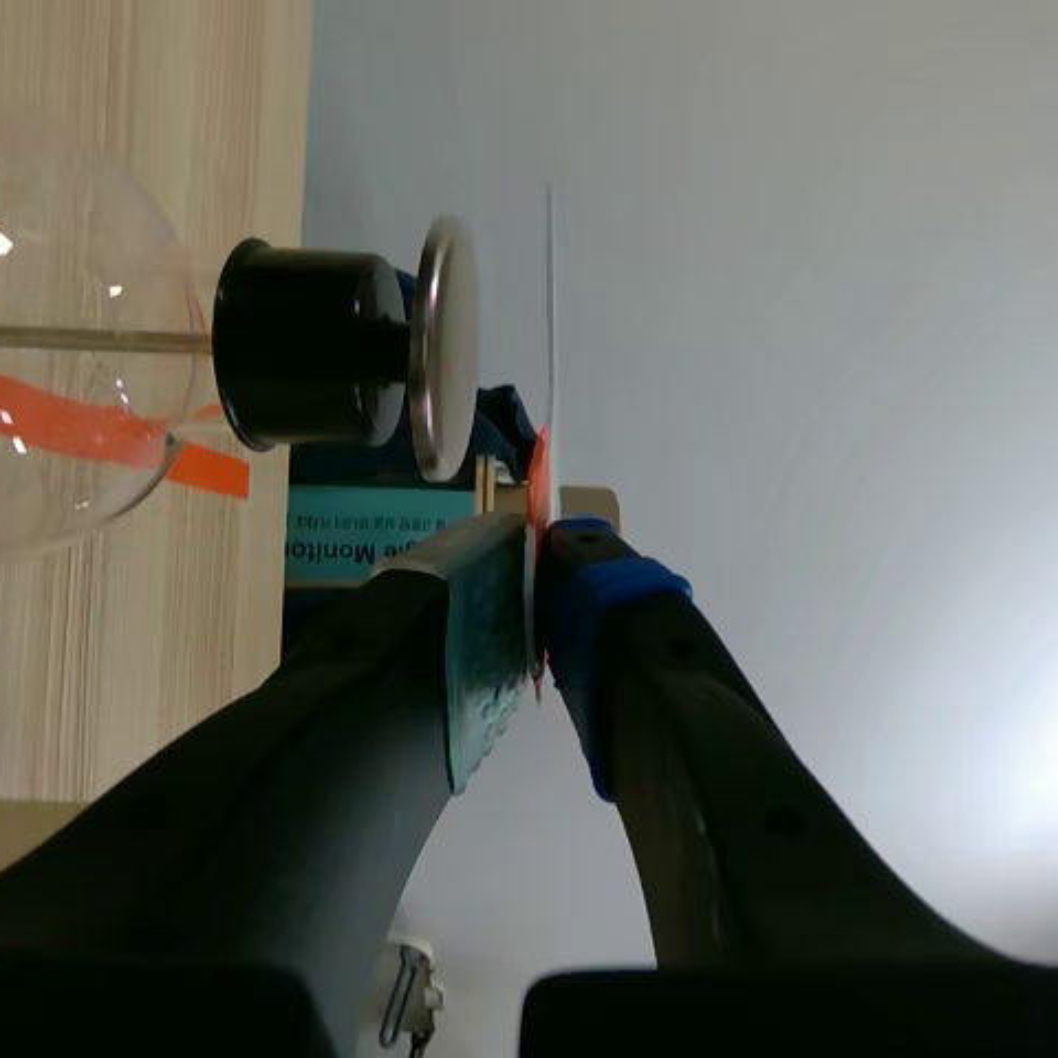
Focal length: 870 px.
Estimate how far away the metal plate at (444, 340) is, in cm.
15.6
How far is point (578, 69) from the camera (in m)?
0.851
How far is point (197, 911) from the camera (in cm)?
5.7
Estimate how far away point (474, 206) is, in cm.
93.6
